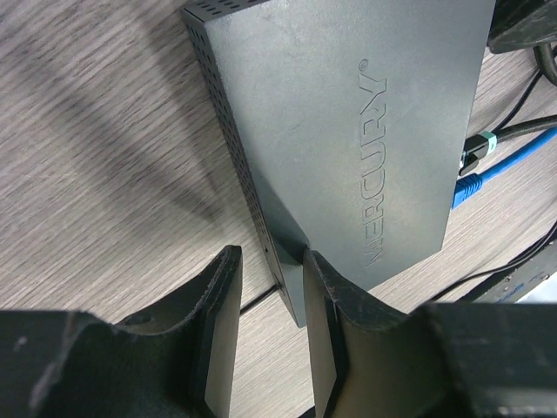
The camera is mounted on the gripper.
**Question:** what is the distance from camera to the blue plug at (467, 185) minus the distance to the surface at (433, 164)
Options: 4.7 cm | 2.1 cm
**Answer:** 4.7 cm

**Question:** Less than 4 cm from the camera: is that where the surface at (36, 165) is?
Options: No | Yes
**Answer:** No

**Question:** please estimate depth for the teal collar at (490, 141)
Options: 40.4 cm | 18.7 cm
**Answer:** 18.7 cm

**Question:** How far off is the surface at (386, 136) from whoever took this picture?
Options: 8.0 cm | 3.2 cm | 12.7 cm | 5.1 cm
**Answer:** 12.7 cm

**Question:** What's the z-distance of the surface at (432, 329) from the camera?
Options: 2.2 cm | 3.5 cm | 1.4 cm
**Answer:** 3.5 cm

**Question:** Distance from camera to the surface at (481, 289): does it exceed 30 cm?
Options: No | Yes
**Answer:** Yes

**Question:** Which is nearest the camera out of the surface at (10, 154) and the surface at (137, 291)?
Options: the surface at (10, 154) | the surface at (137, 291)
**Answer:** the surface at (10, 154)

